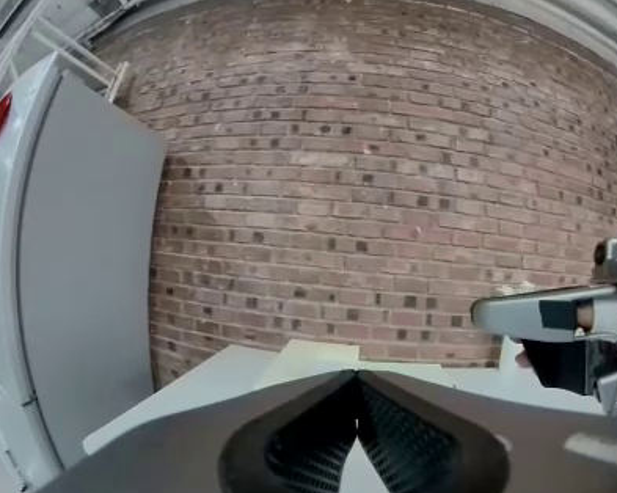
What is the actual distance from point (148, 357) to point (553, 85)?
221.7 centimetres

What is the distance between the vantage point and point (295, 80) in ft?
2.872

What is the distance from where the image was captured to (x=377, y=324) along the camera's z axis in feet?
2.501

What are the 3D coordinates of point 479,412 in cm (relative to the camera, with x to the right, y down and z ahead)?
(5.2, 5.3, 5.2)

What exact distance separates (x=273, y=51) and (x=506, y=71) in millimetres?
1055

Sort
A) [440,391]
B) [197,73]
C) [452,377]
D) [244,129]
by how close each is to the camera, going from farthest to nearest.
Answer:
[197,73] > [244,129] > [452,377] > [440,391]

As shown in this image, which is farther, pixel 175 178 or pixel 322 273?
pixel 175 178

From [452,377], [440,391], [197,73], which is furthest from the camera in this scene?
[197,73]

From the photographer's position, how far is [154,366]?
940 millimetres

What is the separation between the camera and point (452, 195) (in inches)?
28.78

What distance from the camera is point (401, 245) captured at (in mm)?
760

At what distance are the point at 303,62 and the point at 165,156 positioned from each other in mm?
708

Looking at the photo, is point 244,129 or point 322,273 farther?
point 244,129

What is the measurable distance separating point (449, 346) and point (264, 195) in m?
0.871

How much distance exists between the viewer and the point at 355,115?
2.683ft

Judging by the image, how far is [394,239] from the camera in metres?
0.766

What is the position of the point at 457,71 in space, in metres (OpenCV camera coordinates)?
(0.589, -0.765, 0.747)

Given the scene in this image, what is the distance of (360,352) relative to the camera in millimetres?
769

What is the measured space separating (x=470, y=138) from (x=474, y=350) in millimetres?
818

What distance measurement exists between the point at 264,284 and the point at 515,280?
940 mm

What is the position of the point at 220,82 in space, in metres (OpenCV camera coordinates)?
(-0.415, -0.724, 0.948)

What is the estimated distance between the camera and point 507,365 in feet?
1.903

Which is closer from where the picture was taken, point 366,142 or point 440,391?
point 440,391
